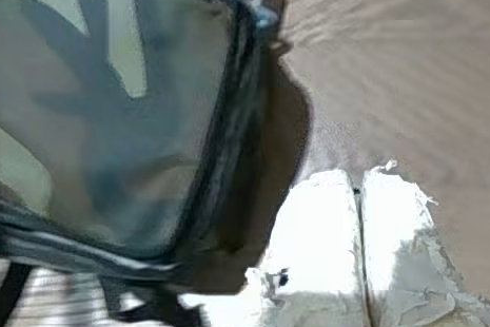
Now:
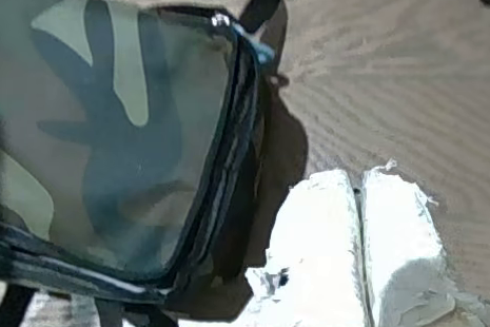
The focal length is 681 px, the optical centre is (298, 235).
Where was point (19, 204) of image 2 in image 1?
[15, 180]
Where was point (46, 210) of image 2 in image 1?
[43, 186]
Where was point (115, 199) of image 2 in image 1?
[113, 174]
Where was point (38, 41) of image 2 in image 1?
[28, 10]
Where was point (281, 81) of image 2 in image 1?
[284, 46]
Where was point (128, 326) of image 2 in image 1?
[131, 302]
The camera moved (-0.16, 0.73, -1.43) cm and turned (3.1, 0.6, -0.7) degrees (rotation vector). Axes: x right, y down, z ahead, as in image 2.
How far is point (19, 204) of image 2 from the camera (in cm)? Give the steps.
Match in image 1: (15, 180)
Lens distortion: small
Without the rotation = (15, 180) rotated by (-3.1, -0.6, 0.7) degrees = (8, 213)
Shift in x = 8 − 19 = -11 px
Pixels from centre = 8 − 298 = -290 px
Depth = (focal length × move right − pixels from centre × move ahead) / shift = (681 × (-0.16) − (-290) × (-1.43)) / (-11) = (-108.96 − 414.7) / (-11) = -523.66 / (-11) = 47.6 cm
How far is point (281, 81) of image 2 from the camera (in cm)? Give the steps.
Match in image 1: (284, 46)
Lens distortion: small
Without the rotation = (284, 46) rotated by (-3.1, -0.6, 0.7) degrees = (279, 85)
Shift in y = 85 − 81 = 4 px, too small to triangulate
Estimated depth ≈ 66.1 cm
